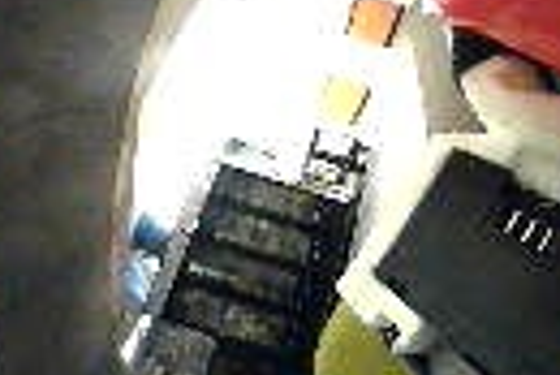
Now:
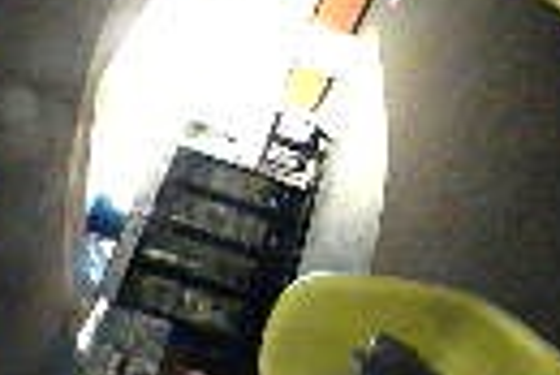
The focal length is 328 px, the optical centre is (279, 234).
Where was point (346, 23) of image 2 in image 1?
[380, 35]
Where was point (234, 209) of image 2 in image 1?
[277, 224]
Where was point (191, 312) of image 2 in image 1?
[234, 327]
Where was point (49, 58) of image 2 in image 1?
[91, 82]
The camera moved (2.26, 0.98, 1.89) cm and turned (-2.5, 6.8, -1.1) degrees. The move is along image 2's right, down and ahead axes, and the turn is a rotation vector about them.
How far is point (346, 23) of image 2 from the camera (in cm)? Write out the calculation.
In image 1: (380, 35)
Lens distortion: too large to triangulate
Depth ≈ 366.3 cm
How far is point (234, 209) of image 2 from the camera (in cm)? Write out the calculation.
In image 1: (277, 224)
Lens distortion: small
Corrected for the turn = (277, 224) rotated by (2.5, -6.8, 1.1) degrees = (238, 209)
Disparity in x = 238 − 234 = 4 px, too small to triangulate
Depth ≈ 357.1 cm
